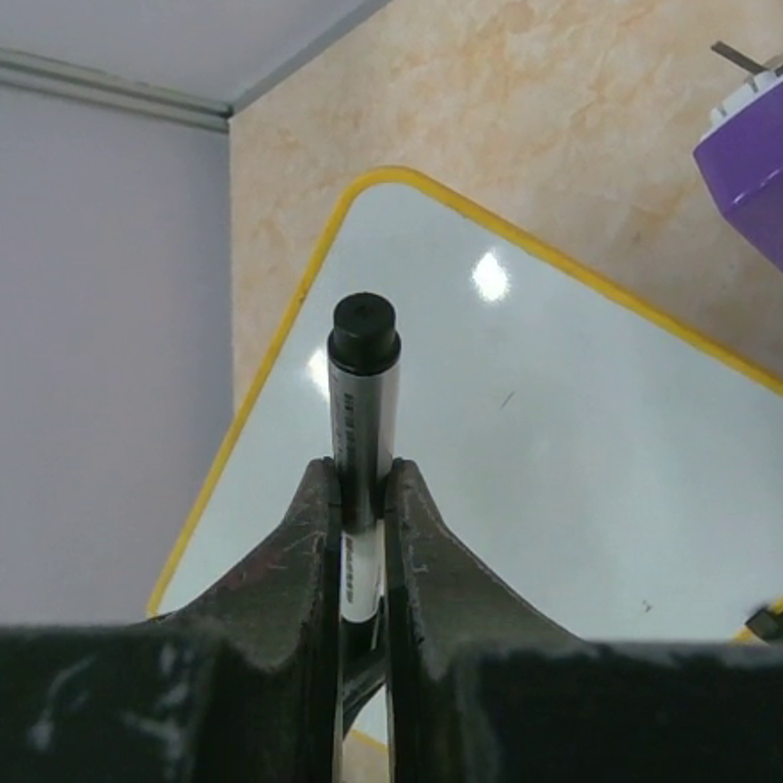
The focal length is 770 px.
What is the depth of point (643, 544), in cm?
37.1
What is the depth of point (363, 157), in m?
0.706
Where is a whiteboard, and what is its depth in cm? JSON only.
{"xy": [656, 489], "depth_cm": 35.4}
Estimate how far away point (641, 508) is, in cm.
36.1
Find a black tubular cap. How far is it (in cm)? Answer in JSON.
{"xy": [363, 338], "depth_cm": 10.7}
